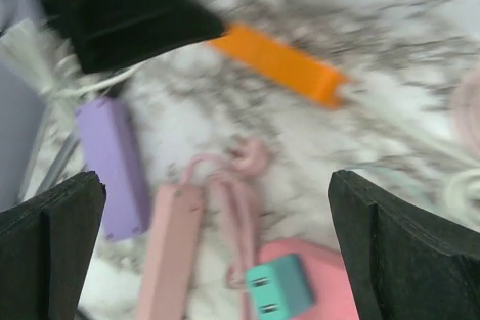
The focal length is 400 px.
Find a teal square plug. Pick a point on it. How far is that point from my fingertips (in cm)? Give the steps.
Where the fingertips would meet: pixel (215, 181), depth ≈ 14.9 cm
Teal square plug: pixel (277, 286), depth ≈ 27.5 cm
Forward = object depth - fingertip depth = 27.5 - 14.9 = 12.6 cm
Right of the fingertips ≈ 3.8 cm
Down from the fingertips ≈ 9.0 cm
Straight-line distance = sqrt(forward^2 + right^2 + down^2) = sqrt(12.6^2 + 3.8^2 + 9.0^2) = 15.9 cm
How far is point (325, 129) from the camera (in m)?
0.373
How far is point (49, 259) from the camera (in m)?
0.105
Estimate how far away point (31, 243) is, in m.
0.095
